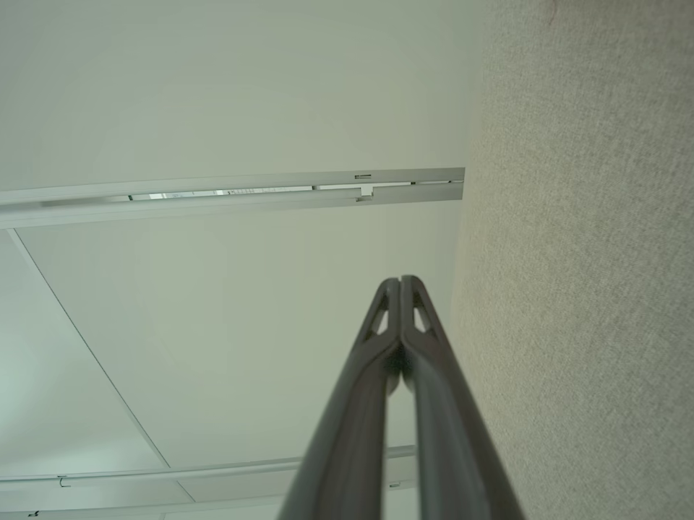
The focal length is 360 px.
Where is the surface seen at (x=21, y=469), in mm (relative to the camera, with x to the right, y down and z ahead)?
(-1030, 662, 1182)

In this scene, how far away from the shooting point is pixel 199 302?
0.874m

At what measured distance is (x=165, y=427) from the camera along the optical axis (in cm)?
109.8

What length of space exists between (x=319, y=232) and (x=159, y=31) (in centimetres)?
44.6

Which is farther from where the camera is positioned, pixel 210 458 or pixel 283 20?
pixel 210 458

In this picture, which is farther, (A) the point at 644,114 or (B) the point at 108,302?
(B) the point at 108,302

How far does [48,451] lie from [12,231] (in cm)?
76.7

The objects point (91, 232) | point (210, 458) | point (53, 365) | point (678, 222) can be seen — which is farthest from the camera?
point (210, 458)

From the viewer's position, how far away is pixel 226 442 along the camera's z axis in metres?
1.150

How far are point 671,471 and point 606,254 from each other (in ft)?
0.329

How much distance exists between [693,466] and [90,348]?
1.116 meters

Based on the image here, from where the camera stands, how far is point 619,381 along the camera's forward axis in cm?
16.2

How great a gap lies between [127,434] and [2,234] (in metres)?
0.658

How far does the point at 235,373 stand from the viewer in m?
0.997

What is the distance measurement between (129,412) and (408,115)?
3.534 feet

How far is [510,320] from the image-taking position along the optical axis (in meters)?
0.281

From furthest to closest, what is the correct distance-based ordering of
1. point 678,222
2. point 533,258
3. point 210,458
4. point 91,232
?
point 210,458, point 91,232, point 533,258, point 678,222

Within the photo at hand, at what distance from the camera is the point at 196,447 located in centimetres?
115.5

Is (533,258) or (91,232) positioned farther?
(91,232)

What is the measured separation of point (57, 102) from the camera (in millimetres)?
661

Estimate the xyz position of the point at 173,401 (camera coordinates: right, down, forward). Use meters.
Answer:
(-0.479, 0.394, 1.038)

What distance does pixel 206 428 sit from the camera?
3.638ft

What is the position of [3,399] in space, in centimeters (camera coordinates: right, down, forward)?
(-92.0, 37.4, 101.4)
